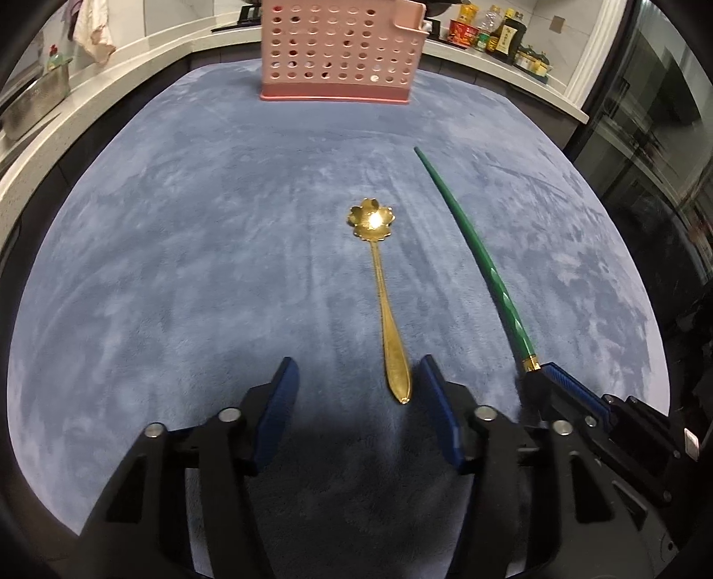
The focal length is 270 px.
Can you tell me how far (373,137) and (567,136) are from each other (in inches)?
41.14

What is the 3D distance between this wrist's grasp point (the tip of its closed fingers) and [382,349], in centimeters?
1.4

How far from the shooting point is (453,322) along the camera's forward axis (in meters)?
0.145

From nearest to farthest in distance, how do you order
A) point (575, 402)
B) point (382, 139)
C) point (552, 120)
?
point (575, 402), point (382, 139), point (552, 120)

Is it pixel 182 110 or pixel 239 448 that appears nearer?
pixel 239 448

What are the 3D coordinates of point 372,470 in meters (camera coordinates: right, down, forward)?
(0.007, 0.081, 0.103)

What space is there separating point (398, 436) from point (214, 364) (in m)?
0.094

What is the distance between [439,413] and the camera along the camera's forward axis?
0.088 m

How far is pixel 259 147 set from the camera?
200mm

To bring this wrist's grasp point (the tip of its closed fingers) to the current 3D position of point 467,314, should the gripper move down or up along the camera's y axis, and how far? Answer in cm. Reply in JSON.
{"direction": "up", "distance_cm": 2.0}

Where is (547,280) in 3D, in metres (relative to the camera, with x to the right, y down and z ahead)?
(0.146, -0.007, 0.173)

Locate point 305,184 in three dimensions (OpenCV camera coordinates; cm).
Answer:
(-3.7, -7.4, 18.2)

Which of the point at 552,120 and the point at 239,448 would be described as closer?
the point at 239,448

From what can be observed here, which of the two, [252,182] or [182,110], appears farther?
[182,110]

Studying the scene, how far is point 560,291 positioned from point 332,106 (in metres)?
0.290

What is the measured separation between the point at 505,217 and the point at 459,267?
8.3cm

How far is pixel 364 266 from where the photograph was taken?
0.155 meters

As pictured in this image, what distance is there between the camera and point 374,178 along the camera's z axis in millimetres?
195

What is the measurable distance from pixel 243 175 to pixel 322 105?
0.148 metres

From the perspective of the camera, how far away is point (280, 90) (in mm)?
244

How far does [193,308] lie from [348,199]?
120mm

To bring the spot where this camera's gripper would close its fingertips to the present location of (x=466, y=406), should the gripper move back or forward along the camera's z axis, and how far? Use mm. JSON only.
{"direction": "back", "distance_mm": 48}

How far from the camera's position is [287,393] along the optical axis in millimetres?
100

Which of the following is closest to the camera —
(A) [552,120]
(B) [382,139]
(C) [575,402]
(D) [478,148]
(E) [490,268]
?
(C) [575,402]

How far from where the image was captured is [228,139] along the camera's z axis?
0.203 m

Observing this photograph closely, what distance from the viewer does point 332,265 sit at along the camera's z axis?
0.152 meters

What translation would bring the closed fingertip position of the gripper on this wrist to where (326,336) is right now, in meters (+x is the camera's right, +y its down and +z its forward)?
(-0.015, -0.011, 0.001)
